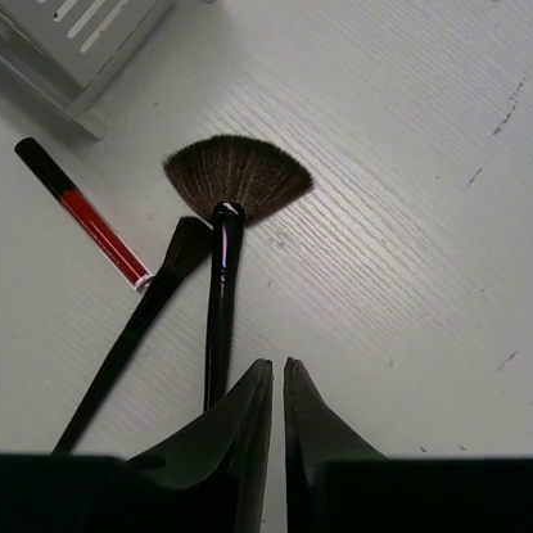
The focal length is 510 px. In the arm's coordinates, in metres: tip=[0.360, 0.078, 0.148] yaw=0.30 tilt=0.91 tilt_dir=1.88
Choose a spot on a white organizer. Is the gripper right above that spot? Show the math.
White organizer: pixel (66, 45)
Where the gripper would land: (290, 351)
Gap right in the image ≈ -0.102 m
Gap up in the image ≈ 0.140 m
Image right, in the arm's axes = (cos(yaw), sin(yaw)) = (cos(0.30), sin(0.30)) = (0.955, 0.296)
Image up, in the arm's axes = (-sin(yaw), cos(yaw)) = (-0.296, 0.955)
Move = gap right × image right + gap up × image up = -0.102 × (0.955, 0.296) + 0.140 × (-0.296, 0.955) = (-0.139, 0.104) m
Target = tip + move = (0.360, 0.078) + (-0.139, 0.104) = (0.221, 0.182) m
Distance to move = √((-0.139)² + 0.104²) = 0.174 m
Lined up (within 0.02 m)? 0.174 ≥ 0.02, so no
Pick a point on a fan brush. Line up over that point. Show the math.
Fan brush: pixel (235, 180)
Where the gripper would land: (290, 351)
Gap right in the image ≈ -0.031 m
Gap up in the image ≈ 0.095 m
Image right, in the arm's axes = (cos(yaw), sin(yaw)) = (cos(0.30), sin(0.30)) = (0.955, 0.296)
Image up, in the arm's axes = (-sin(yaw), cos(yaw)) = (-0.296, 0.955)
Move = gap right × image right + gap up × image up = -0.031 × (0.955, 0.296) + 0.095 × (-0.296, 0.955) = (-0.058, 0.082) m
Target = tip + move = (0.360, 0.078) + (-0.058, 0.082) = (0.302, 0.160) m
Distance to move = √((-0.058)² + 0.082²) = 0.100 m
Lined up before the move (within 0.02 m)? 0.100 ≥ 0.02, so no
